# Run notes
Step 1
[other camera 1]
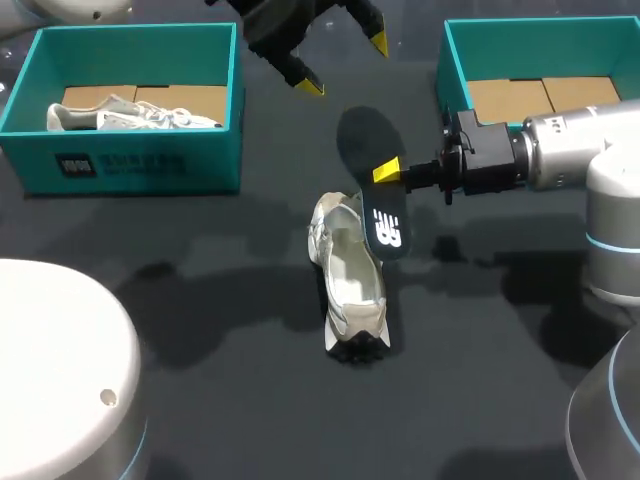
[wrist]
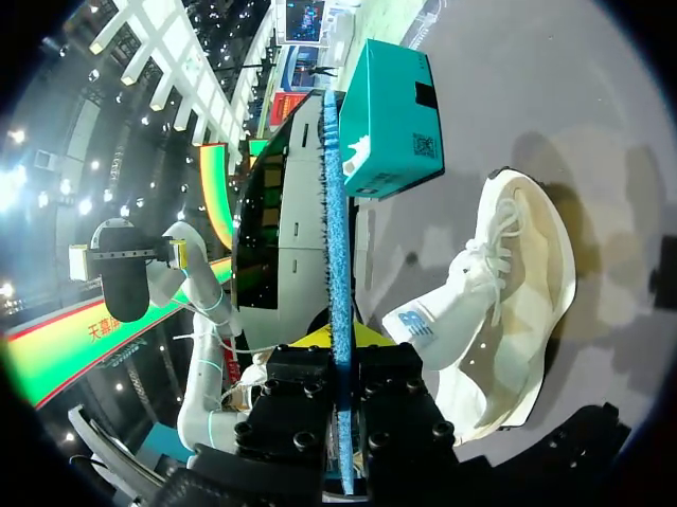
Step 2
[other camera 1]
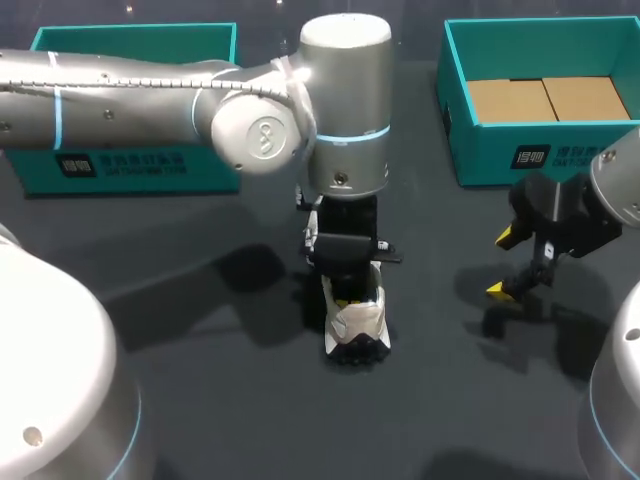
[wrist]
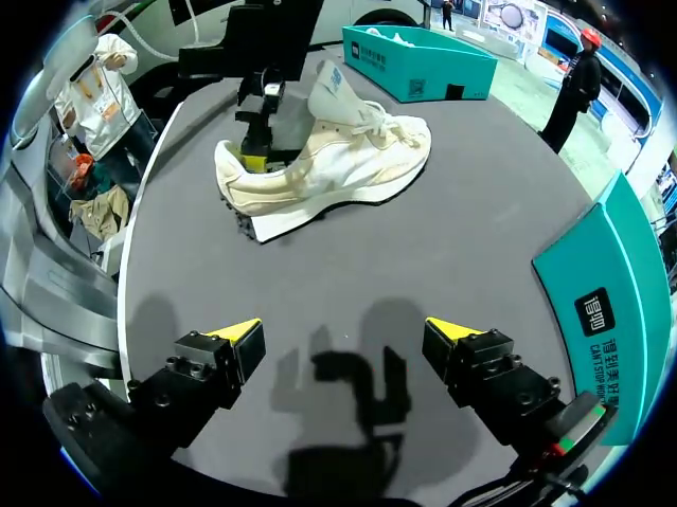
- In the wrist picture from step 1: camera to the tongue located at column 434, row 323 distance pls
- about 0.14 m
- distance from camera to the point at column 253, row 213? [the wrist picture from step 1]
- about 2.52 m
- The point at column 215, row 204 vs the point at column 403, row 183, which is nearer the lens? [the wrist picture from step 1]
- the point at column 403, row 183
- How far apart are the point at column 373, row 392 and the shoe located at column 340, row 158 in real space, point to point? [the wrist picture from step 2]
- about 0.24 m
